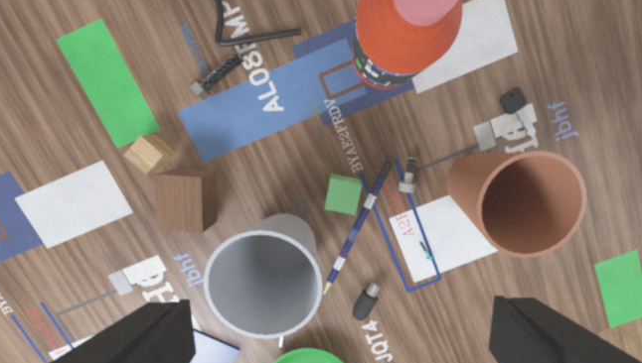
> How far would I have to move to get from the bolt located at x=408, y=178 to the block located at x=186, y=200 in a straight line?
198 mm
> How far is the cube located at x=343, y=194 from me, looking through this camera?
296 mm
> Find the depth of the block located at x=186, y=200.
299 mm
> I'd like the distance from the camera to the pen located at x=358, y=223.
321 mm
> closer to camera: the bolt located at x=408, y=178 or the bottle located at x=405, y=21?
the bottle
